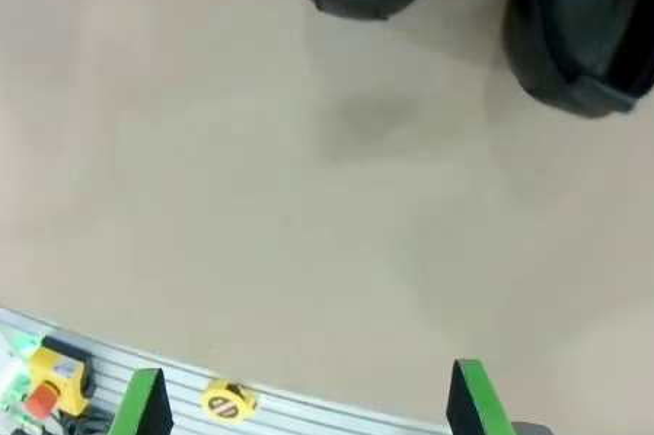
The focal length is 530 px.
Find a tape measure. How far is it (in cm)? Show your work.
Pixel: (229, 400)
Edges: (205, 390), (252, 414)
Size in the image = √((252 - 205)² + (414 - 390)²) = 53 px
Physical size ≈ 6.4 cm
Distance = focal length · physical size / size in the image = 530 · 6.4 / 53 = 64.0 cm
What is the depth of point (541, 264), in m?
0.31
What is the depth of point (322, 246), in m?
0.34
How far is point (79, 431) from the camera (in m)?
0.72
